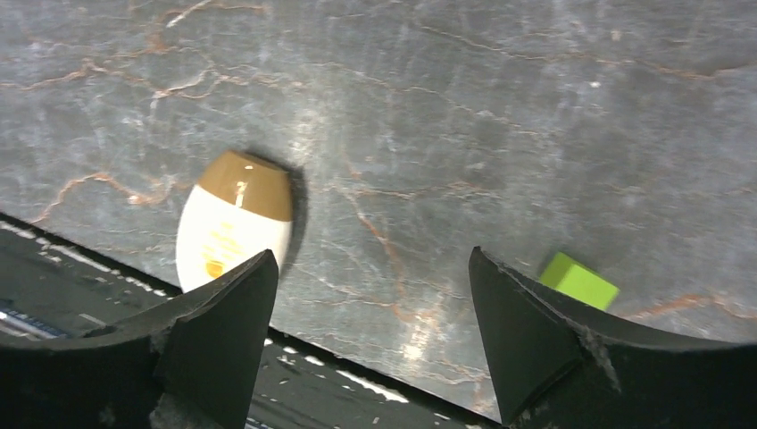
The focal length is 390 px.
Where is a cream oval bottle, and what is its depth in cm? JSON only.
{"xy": [235, 222], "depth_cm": 20.2}
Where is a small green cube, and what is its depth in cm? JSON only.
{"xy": [569, 277], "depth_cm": 18.5}
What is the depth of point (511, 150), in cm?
20.2
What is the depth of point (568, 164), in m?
0.199
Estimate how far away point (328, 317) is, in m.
0.232
